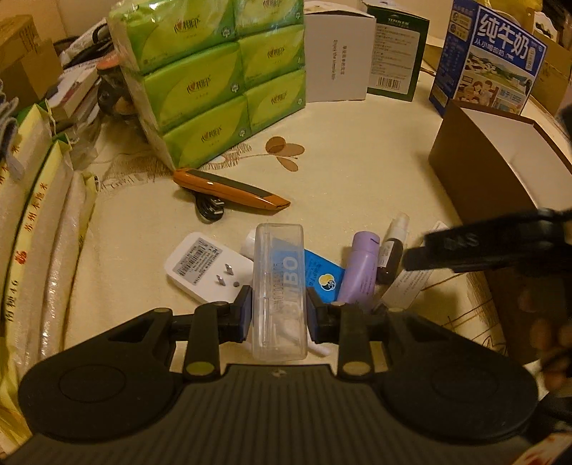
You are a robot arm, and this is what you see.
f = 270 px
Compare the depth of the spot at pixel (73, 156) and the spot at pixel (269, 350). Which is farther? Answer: The spot at pixel (73, 156).
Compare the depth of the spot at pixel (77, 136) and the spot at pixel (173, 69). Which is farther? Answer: The spot at pixel (77, 136).
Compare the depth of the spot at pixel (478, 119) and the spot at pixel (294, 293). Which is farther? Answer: The spot at pixel (478, 119).
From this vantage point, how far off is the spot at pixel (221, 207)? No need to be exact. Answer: 31 centimeters.
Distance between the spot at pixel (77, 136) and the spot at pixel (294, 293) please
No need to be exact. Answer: 48 centimeters.
